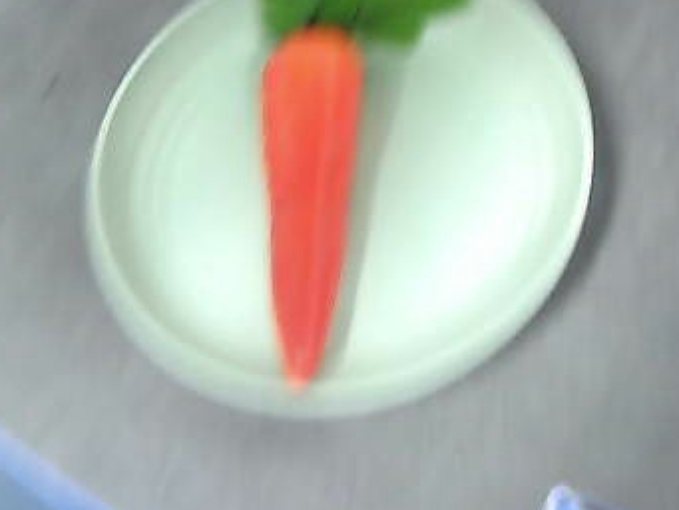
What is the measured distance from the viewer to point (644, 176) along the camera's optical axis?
1.201 feet

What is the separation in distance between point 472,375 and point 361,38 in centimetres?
15.6

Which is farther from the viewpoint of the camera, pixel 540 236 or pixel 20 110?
pixel 20 110

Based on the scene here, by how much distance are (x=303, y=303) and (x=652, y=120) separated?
6.05 inches

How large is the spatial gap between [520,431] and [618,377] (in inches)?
1.57

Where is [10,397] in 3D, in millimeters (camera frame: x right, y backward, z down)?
(-142, -374, 61)

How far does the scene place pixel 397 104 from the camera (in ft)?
1.299

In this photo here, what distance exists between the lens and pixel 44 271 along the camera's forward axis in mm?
393

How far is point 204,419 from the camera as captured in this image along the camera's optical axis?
1.173 ft

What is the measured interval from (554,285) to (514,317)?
2.0 centimetres

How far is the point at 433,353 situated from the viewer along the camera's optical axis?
343mm

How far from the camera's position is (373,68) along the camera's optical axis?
0.404 metres

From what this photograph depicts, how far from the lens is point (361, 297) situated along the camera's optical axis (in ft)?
1.198

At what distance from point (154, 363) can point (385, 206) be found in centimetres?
11.7

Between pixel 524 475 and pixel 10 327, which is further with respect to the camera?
pixel 10 327

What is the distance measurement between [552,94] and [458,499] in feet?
0.527

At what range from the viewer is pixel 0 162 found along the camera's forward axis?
1.368 ft

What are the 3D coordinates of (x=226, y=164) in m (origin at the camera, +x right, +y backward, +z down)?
(-0.050, -0.399, -0.040)

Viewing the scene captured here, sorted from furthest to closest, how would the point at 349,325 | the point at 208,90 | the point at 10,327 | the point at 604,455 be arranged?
the point at 208,90 → the point at 10,327 → the point at 349,325 → the point at 604,455

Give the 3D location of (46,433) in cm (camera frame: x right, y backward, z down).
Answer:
(-12.4, -36.6, 7.5)

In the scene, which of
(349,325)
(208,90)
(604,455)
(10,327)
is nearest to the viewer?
(604,455)

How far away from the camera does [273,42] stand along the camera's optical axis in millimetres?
414

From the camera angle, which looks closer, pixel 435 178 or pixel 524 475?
pixel 524 475
